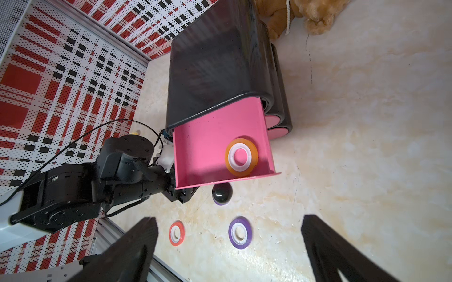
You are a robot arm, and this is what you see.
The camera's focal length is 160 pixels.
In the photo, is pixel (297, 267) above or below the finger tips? below
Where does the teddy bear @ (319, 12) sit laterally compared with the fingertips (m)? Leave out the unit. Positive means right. 0.186
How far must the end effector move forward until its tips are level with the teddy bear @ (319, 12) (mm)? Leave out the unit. 340
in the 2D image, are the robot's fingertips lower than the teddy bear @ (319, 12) yes
